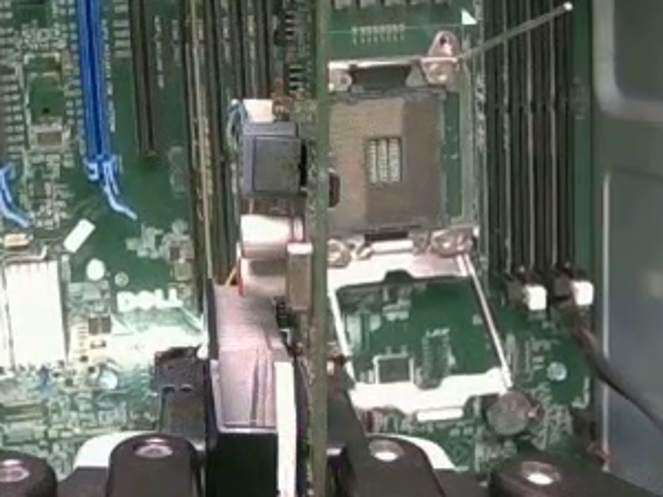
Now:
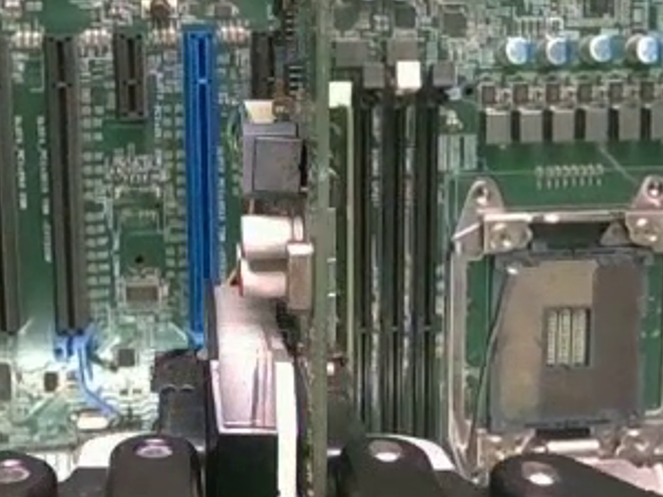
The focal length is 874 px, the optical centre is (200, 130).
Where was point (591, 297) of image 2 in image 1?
[400, 127]
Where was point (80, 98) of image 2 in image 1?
out of view
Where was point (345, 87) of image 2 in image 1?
out of view
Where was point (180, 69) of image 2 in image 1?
out of view
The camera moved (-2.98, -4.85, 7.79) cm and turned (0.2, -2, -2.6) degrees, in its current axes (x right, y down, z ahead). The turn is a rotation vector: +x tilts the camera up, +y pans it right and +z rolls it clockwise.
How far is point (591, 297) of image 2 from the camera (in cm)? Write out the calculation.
Same point in image 1: (400, 127)
Lens distortion: small
Without the rotation = (400, 127) rotated by (-0.2, 2, 2.6) degrees = (432, 140)
Parallax in x = 432 - 591 = -159 px
Pixels from centre = 432 - 200 = 232 px
Depth = (focal length * move right - pixels from centre * move ahead) / parallax = (874 * (-2.98) - 232 * 7.79) / (-159) = (-2604.52 - 1807.28) / (-159) = -4411.8 / (-159) = 27.7 cm
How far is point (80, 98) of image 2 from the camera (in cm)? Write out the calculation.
Same point in image 1: out of view, so can't triangulate
Estimated depth ≈ 26.1 cm
